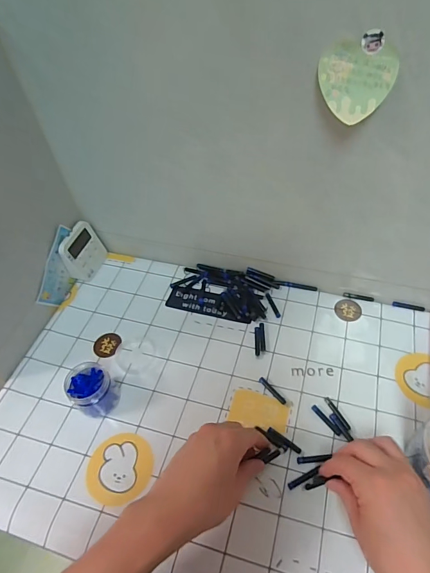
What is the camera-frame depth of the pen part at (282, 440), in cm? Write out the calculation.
Edges: (266, 430), (300, 454)
Actual size parallel to the image plane ≈ 5.0 cm
Apparent size = √((300 − 266)² + (454 − 430)²) = 42 px
Focal length ≈ 380 px
Depth = focal length × actual size / apparent size = 380 × 5.0 / 42 = 45.2 cm
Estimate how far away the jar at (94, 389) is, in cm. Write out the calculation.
Edges: (73, 368), (109, 413)
Actual size parallel to the image plane ≈ 7.2 cm
Apparent size = √((109 − 73)² + (413 − 368)²) = 58 px
Depth = focal length × actual size / apparent size = 380 × 7.2 / 58 = 47.2 cm
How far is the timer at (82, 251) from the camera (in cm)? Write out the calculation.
Edges: (69, 234), (95, 273)
Actual size parallel to the image plane ≈ 7.8 cm
Apparent size = √((95 − 69)² + (273 − 234)²) = 47 px
Depth = focal length × actual size / apparent size = 380 × 7.8 / 47 = 63.1 cm
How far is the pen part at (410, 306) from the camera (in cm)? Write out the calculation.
Edges: (392, 303), (425, 309)
Actual size parallel to the image plane ≈ 5.2 cm
Apparent size = √((425 − 392)² + (309 − 303)²) = 34 px
Depth = focal length × actual size / apparent size = 380 × 5.2 / 34 = 58.1 cm
